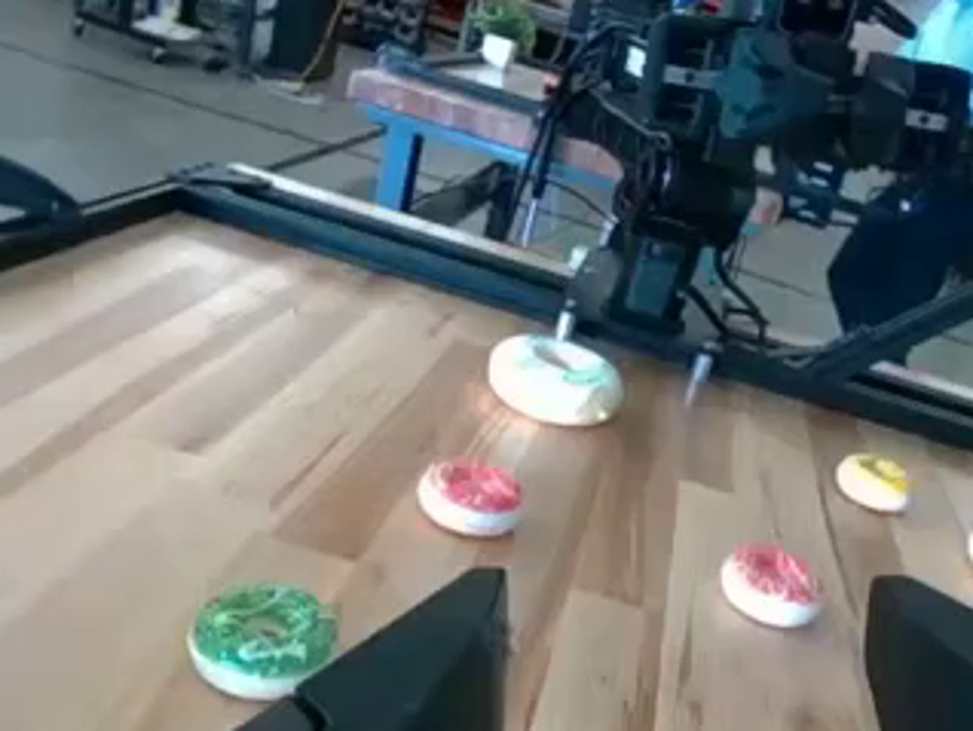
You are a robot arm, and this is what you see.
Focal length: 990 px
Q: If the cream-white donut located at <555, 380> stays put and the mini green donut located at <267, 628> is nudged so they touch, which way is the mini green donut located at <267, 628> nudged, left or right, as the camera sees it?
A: Right.
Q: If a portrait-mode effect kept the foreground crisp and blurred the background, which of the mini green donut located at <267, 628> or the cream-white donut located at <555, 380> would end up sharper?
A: The mini green donut.
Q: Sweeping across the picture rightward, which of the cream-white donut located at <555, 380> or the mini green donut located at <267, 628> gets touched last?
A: The cream-white donut.
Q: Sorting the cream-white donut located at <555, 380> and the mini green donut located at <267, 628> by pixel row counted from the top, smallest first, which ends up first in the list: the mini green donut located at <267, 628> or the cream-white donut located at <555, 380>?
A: The cream-white donut.
